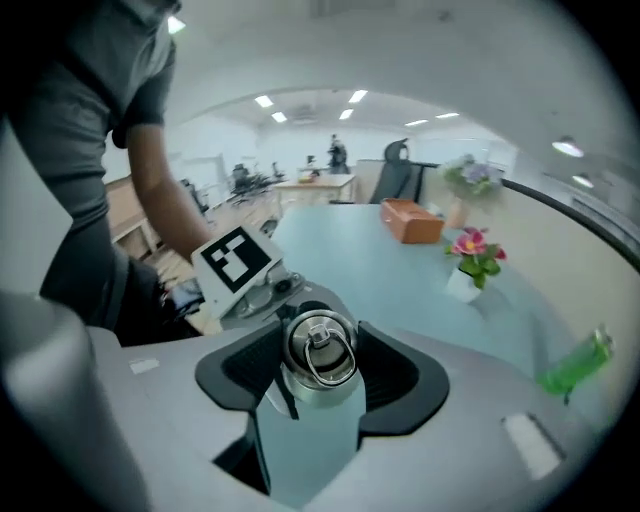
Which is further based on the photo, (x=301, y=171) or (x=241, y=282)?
(x=301, y=171)

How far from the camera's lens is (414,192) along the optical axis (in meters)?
0.861

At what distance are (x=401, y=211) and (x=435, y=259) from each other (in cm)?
20.9

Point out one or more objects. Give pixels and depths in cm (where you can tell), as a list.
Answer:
- green can [577,364]
- white marker cube [237,257]: 13.8 cm
- orange box [410,220]: 41.4 cm
- round steel lid [320,346]: 8.5 cm

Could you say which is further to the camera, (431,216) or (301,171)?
(301,171)

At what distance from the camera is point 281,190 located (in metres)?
1.560

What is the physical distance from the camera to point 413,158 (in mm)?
3936

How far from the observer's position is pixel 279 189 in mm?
1559

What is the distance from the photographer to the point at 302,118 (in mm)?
3853

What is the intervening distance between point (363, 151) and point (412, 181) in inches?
171.85

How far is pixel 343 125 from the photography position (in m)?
3.886

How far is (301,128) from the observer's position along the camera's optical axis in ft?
13.179

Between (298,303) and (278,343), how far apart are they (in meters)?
0.075

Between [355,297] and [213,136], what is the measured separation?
455.6cm

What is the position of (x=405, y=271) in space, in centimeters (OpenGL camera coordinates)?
(20.5, -5.3, -34.1)

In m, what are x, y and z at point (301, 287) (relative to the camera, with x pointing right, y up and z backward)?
(-0.024, -0.044, -0.172)

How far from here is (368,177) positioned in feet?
5.737
